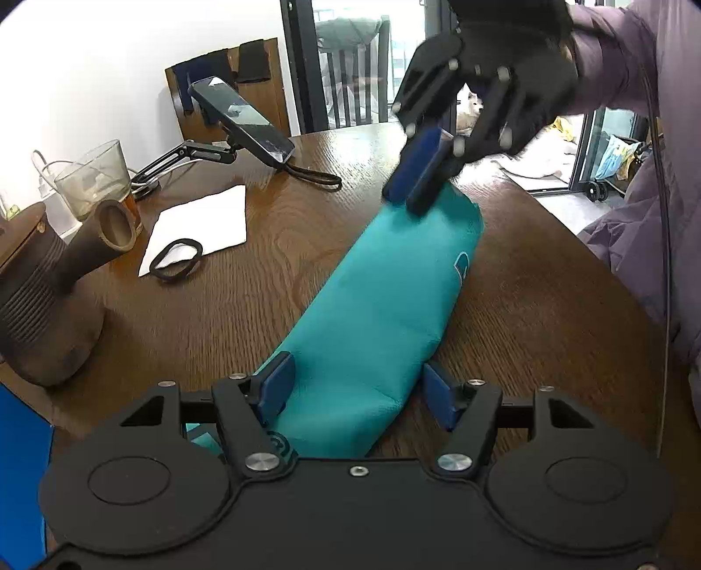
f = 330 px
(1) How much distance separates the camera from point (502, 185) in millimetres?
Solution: 299
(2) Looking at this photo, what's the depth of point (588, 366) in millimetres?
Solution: 154
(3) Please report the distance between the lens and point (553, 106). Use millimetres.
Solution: 151
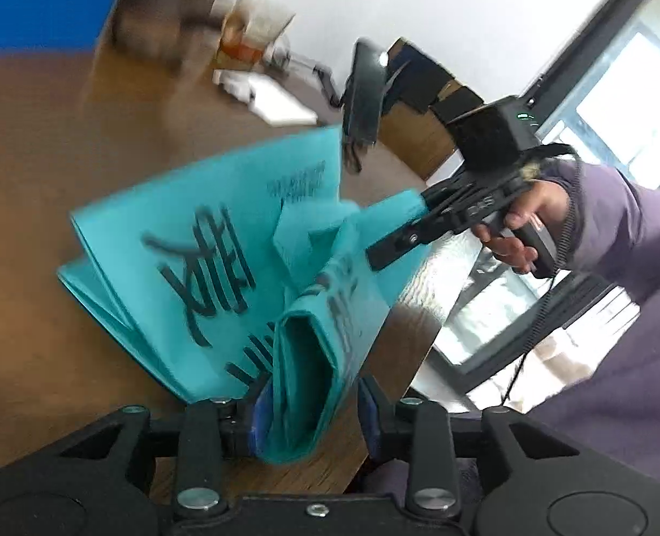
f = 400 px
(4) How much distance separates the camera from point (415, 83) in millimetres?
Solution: 1149
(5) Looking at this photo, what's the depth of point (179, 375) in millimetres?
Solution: 156
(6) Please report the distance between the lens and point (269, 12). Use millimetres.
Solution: 459
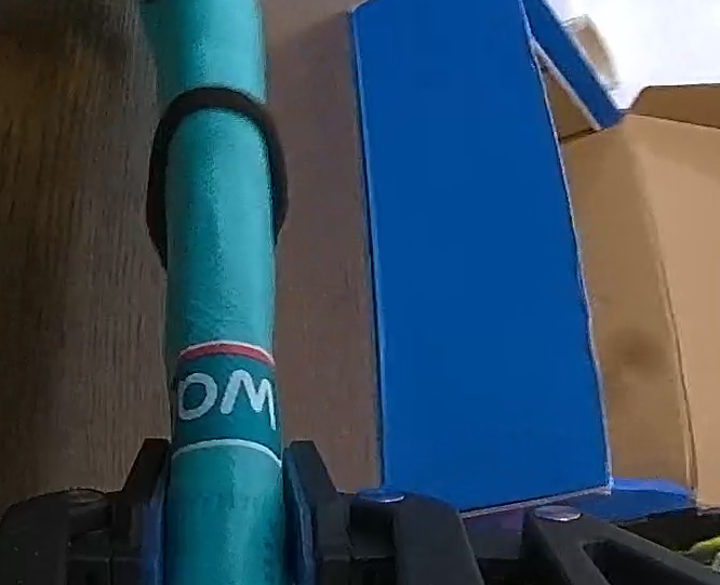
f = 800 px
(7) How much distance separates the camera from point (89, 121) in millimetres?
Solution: 252
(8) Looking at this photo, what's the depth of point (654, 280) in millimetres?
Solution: 498
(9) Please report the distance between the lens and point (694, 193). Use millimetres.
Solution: 536
